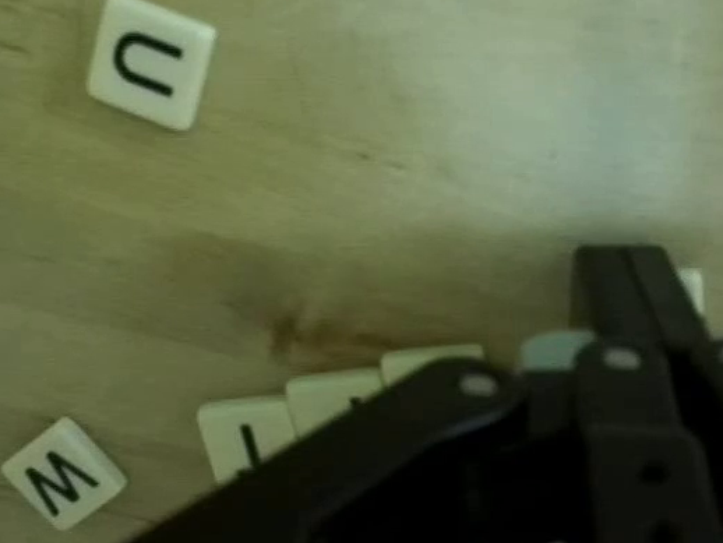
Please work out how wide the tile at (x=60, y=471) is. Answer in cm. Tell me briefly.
My estimate is 1.9 cm.
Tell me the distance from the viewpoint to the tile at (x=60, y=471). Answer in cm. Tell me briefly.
The tile at (x=60, y=471) sits about 20.3 cm away.
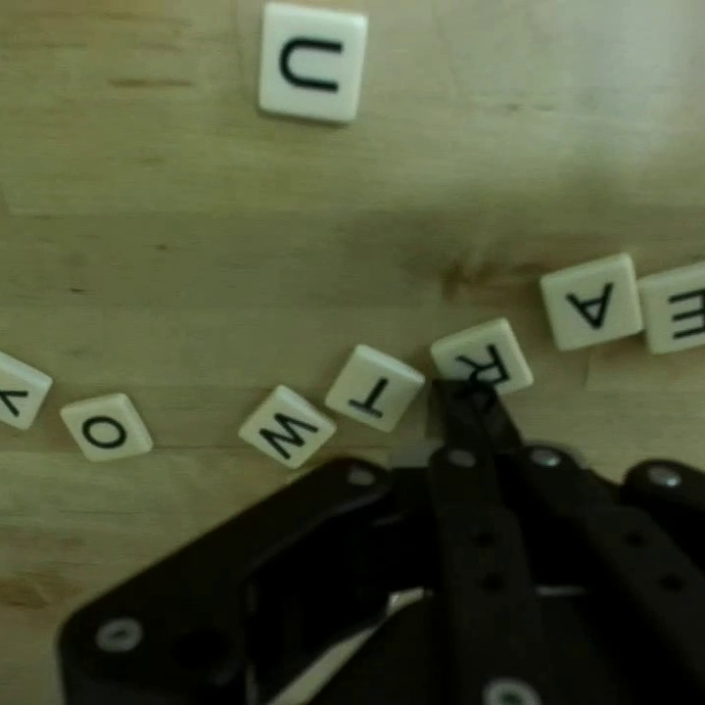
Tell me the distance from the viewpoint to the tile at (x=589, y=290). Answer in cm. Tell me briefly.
The tile at (x=589, y=290) sits about 15.3 cm away.
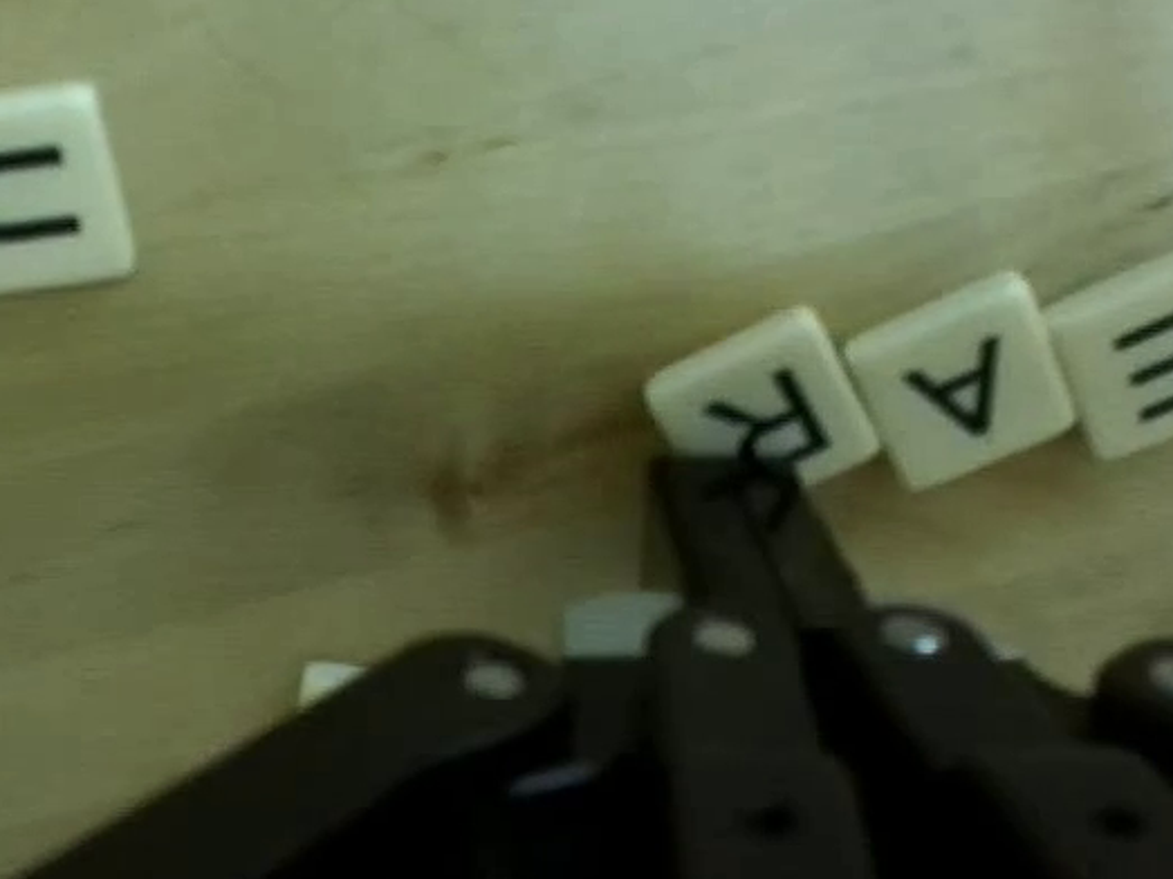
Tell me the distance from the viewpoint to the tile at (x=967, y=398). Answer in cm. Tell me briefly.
The tile at (x=967, y=398) sits about 16.6 cm away.
